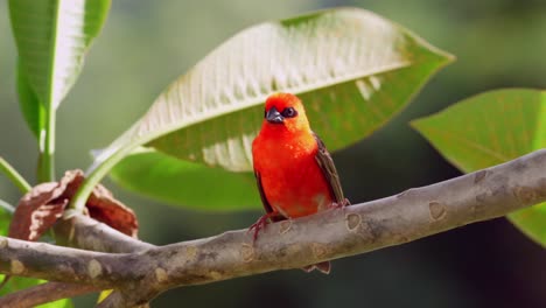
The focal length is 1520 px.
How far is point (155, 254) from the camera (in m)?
0.794
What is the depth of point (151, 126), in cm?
97.3
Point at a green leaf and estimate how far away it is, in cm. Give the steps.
Position in the image: (280, 61)
Opposite edges: (91, 169), (445, 54)
Apparent size = sqrt((445 - 91)^2 + (169 - 54)^2) = 372 px
True size ≈ 24.0 cm
Depth = focal length * true size / apparent size = 1520 * 24.0 / 372 = 98.1 cm
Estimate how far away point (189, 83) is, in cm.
99.2
